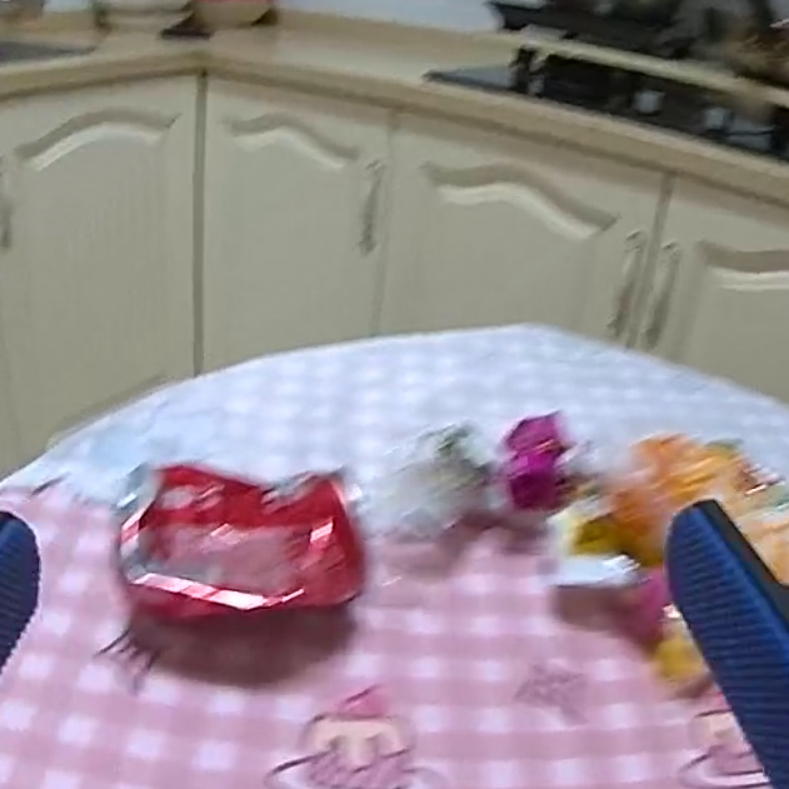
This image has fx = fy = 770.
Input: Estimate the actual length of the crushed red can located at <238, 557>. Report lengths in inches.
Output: Around 3.5 inches.
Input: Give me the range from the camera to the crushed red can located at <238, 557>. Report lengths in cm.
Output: Around 26.2 centimeters.
